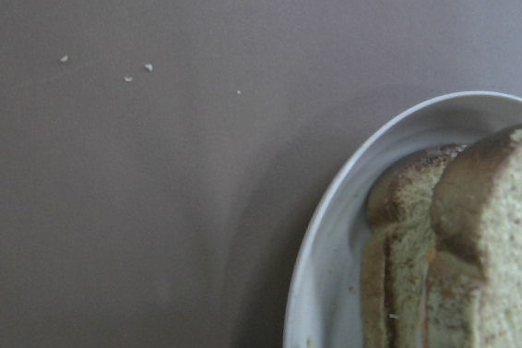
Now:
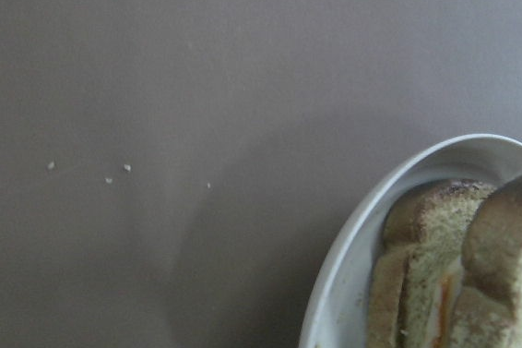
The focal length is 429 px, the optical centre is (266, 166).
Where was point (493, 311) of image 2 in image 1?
moved
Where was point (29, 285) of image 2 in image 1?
[43, 207]
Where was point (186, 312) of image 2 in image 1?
[214, 244]
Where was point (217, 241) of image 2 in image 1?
[245, 170]
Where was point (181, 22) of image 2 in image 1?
out of view
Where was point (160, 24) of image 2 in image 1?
out of view
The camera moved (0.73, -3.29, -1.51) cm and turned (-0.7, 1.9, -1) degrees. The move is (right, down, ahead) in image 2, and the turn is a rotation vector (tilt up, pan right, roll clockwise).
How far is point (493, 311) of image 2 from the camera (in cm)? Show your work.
In image 1: it moved, so can't triangulate
Estimated depth ≈ 14.0 cm
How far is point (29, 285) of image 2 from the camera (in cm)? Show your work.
In image 1: (43, 207)
Lens distortion: small
Without the rotation = (43, 207) rotated by (0.7, -1.9, 1) degrees = (24, 198)
Shift in y = 198 - 285 = -87 px
Pixels from centre = 198 - 166 = 32 px
Depth = (focal length · move down - pixels from centre · move ahead) / shift = (429 · (-3.29) - 32 · (-1.51)) / (-87) = (-1411.41 - (-48.32)) / (-87) = -1363.09 / (-87) = 15.7 cm
